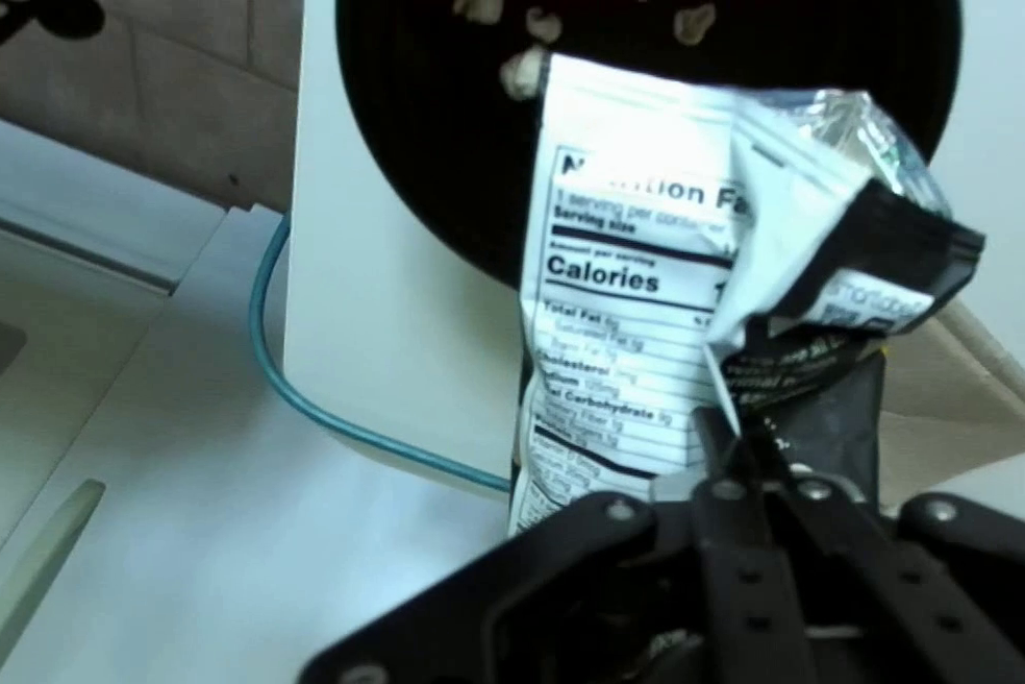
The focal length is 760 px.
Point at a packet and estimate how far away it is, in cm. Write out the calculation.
Pixel: (717, 283)
Edge pixels: (520, 292), (882, 335)
Size in pixels = √((882 - 520)² + (335 - 292)²) = 365 px
True size ≈ 7.3 cm
Depth = focal length × true size / size in pixels = 760 × 7.3 / 365 = 15.2 cm
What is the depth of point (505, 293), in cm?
37.8
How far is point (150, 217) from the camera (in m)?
1.30
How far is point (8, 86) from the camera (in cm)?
128.9
